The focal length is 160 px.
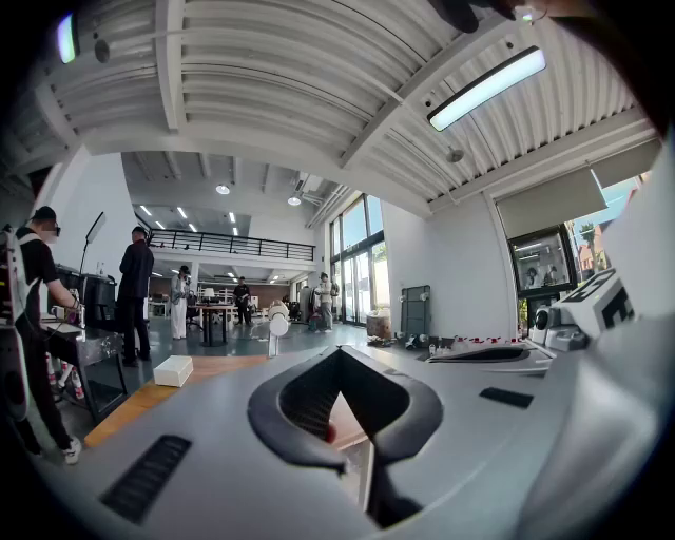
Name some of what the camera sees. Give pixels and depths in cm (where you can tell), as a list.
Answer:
- lamp (277,325): 40.3 cm
- box (174,369)

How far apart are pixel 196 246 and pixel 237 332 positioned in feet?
13.806

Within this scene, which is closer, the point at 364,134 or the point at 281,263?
the point at 364,134

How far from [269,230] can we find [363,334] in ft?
19.298

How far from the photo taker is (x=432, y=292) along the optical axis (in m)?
2.710

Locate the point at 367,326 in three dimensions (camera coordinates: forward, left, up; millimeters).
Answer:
(3896, -741, -1437)

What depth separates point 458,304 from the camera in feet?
7.430

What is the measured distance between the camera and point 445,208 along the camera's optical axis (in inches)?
100.45

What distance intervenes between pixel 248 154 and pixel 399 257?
10.853 feet

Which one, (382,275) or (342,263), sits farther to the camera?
(342,263)

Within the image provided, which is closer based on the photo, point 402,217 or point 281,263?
point 402,217

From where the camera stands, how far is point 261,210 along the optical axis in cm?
659.3

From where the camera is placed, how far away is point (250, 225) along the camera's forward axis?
6.378 m

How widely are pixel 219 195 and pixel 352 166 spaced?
690.7 cm

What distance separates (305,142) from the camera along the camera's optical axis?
152.7 cm

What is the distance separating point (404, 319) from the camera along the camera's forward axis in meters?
3.081

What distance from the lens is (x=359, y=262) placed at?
17.519ft

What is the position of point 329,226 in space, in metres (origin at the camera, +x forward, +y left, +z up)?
(7.298, 0.414, 2.062)
